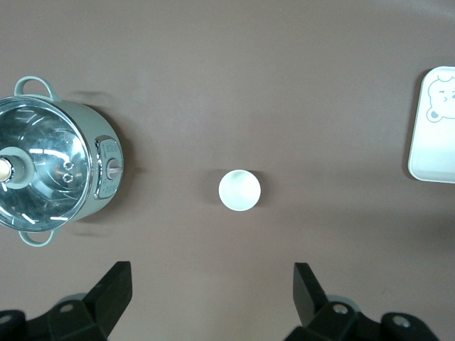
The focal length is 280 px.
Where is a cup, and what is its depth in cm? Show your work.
Position in the image: (239, 190)
Opposite edges: (219, 190), (260, 190)
Span in pixels = 260 - 219 = 41 px
True span ≈ 7.5 cm
Distance = focal length × true span / span in pixels = 280 × 7.5 / 41 = 51.2 cm
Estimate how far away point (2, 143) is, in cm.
49.1
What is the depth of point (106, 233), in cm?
62.8
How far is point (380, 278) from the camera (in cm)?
59.2
